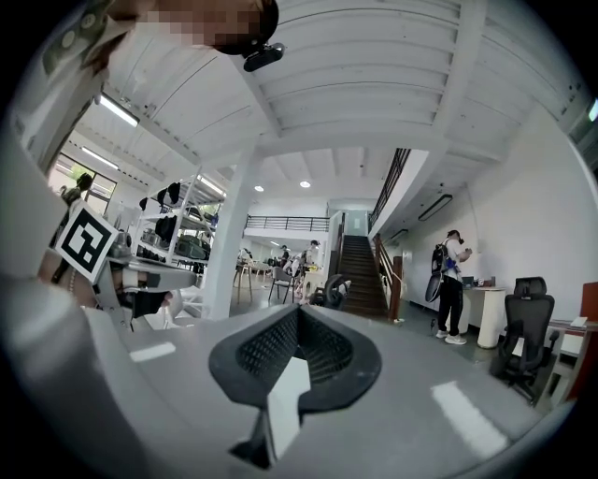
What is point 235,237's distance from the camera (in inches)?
61.38

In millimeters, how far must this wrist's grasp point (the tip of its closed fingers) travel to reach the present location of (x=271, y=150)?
2134

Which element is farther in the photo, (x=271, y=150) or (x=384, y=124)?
(x=271, y=150)

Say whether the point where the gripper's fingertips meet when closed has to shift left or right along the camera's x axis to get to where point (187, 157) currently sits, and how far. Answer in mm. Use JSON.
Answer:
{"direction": "left", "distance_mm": 2192}

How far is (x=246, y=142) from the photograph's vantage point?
5.940 feet

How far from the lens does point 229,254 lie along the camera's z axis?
1480 millimetres

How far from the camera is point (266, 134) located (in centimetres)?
171.7

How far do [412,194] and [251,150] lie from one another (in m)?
2.786

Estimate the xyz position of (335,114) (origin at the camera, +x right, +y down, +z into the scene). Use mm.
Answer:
(405, -1459, 1347)

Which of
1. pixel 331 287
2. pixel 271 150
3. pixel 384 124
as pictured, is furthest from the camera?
pixel 271 150

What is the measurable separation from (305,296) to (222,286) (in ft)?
7.494

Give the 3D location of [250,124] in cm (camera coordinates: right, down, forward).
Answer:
(-71.4, -156.9, 160.7)

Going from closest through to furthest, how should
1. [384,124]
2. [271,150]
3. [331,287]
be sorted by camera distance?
1. [331,287]
2. [384,124]
3. [271,150]

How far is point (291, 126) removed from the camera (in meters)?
1.611

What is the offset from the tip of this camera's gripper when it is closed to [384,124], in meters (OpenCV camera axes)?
(0.959, -1.346, 1.127)

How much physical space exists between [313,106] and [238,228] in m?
1.698

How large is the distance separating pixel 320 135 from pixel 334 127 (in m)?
0.198

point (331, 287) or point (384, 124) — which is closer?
point (331, 287)

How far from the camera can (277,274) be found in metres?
3.019

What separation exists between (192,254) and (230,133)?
1850mm

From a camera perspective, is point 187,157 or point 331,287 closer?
point 331,287

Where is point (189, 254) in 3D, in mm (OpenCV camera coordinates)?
(-1191, 180, 1254)

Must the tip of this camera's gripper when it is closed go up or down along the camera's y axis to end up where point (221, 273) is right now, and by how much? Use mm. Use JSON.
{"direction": "down", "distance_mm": 344}

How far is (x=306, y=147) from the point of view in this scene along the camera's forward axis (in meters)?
1.663

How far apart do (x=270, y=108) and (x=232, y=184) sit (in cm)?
105.2

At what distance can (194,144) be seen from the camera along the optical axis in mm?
1920

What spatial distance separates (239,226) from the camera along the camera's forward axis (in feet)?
5.266
